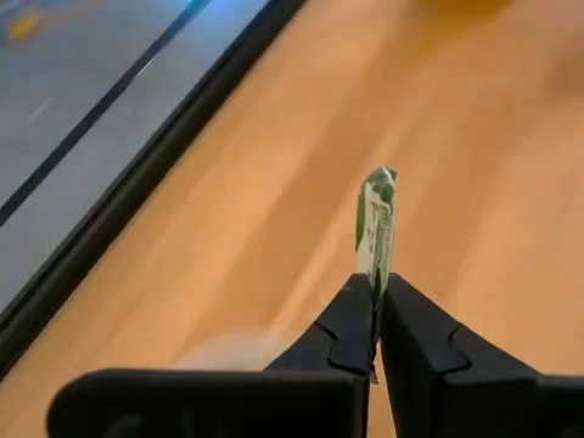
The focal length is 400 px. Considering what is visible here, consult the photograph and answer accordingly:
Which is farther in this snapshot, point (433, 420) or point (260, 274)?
point (260, 274)

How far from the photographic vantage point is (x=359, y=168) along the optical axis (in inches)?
11.73

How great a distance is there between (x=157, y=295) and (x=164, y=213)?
0.217 feet

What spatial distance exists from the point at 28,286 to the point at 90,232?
2.10 inches

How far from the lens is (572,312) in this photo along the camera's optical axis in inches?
8.63

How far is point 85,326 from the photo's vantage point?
281 millimetres

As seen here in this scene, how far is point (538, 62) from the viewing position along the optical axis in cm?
31.3

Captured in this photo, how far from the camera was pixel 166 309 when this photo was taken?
10.81 inches

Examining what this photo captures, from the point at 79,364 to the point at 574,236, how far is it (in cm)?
33.5

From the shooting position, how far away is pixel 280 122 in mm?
337

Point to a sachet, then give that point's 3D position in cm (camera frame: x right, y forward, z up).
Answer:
(378, 236), at (2.1, 9.4, -0.4)

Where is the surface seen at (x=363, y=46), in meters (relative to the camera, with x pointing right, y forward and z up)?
(0.066, 0.361, 0.159)

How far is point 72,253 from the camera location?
298 mm

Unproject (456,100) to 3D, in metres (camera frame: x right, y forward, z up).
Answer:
(0.134, 0.311, 0.097)

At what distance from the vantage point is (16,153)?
175.0 centimetres

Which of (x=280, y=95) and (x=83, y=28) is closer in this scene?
(x=280, y=95)

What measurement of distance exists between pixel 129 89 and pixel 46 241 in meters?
0.734

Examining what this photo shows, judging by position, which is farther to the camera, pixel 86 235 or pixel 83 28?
pixel 83 28
